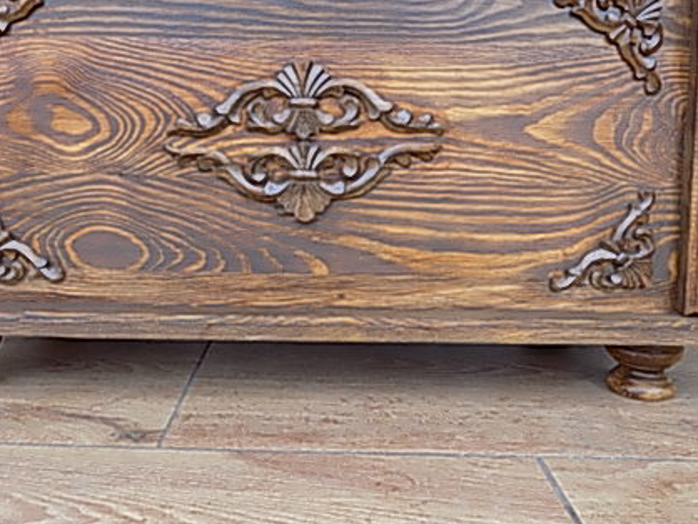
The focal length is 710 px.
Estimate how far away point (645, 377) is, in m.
0.67
